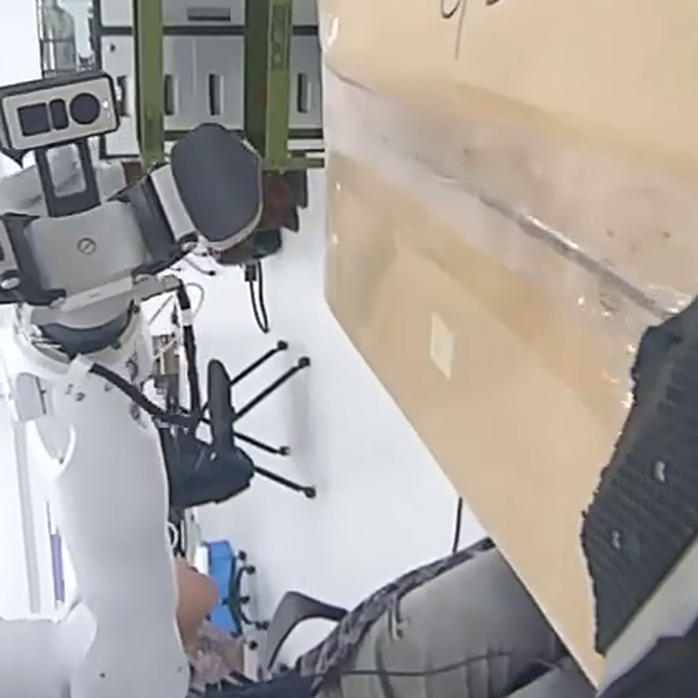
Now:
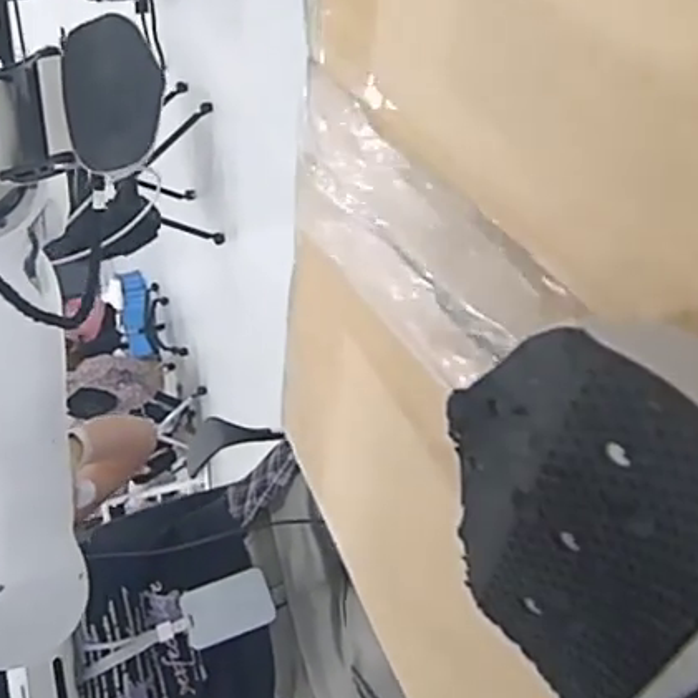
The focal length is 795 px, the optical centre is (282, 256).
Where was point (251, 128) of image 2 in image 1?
[344, 383]
